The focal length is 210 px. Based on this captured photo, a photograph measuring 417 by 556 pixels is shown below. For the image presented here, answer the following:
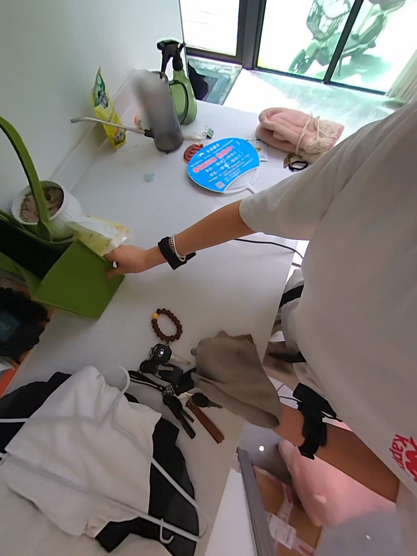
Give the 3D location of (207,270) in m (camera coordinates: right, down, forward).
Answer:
(-0.002, -0.021, 0.574)

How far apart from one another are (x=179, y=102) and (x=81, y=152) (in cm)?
34.2

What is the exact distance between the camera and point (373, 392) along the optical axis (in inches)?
9.23

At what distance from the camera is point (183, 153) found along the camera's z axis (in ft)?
2.238

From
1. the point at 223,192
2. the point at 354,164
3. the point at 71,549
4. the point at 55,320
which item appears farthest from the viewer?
the point at 223,192

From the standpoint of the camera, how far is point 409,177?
179 mm

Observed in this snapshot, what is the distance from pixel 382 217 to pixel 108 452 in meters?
0.525

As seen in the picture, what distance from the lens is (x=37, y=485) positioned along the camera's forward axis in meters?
0.358

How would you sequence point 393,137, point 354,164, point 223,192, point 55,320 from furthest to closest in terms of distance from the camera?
point 223,192
point 55,320
point 354,164
point 393,137

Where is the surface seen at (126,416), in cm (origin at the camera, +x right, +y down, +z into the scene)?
(-14.9, 25.2, 38.4)

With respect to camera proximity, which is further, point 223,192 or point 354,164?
point 223,192

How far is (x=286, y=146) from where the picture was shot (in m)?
0.649

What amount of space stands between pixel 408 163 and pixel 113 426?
0.536 m

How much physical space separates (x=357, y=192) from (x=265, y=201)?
0.417ft

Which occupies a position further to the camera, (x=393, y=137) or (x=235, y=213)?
(x=235, y=213)

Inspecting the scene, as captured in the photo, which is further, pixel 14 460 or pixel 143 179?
pixel 143 179

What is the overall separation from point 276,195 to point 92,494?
0.576m

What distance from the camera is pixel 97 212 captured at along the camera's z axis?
692mm

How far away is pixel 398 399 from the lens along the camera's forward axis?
20.9cm

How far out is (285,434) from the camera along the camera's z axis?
0.350m

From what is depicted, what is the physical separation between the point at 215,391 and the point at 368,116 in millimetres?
2851

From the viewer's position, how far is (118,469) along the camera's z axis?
36.0cm

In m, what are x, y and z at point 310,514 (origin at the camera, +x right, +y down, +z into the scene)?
(0.418, 0.971, 0.866)
